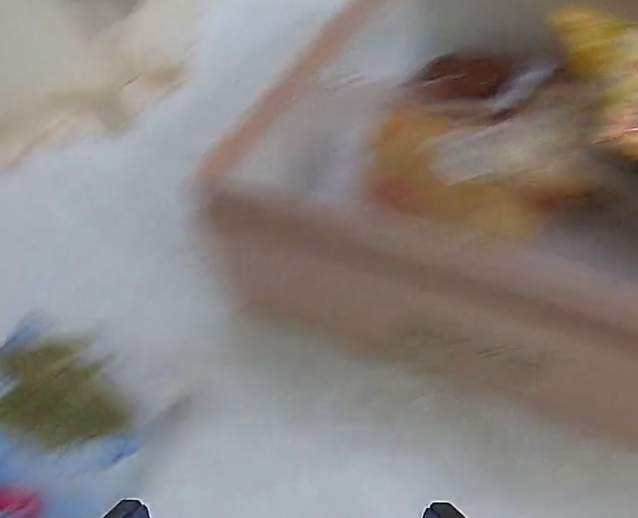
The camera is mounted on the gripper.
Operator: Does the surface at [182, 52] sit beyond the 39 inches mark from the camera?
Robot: Nope.
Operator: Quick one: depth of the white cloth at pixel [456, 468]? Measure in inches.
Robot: 8.4 inches.
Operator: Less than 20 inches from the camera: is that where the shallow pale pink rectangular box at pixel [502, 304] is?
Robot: Yep.
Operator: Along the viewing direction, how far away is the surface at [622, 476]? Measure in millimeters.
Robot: 200 millimeters.
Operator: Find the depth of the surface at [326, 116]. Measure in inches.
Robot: 11.4 inches.
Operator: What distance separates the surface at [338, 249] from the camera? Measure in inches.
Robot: 8.1 inches.
